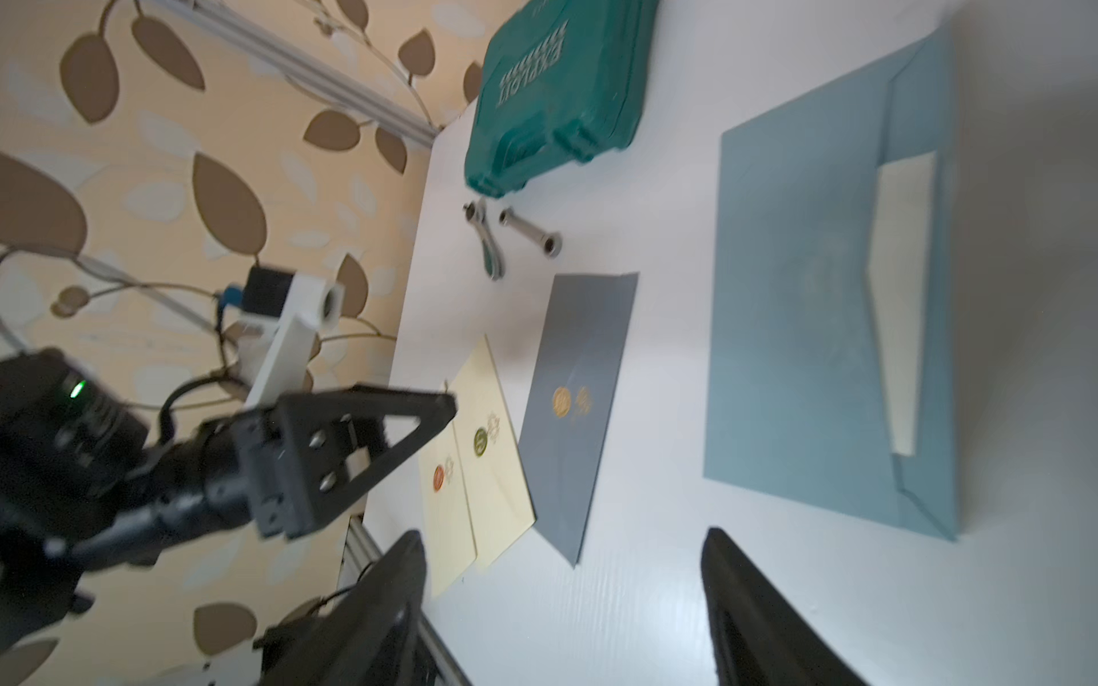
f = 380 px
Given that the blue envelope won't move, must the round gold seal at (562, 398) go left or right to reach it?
Right.

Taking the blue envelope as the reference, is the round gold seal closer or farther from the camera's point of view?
Farther.

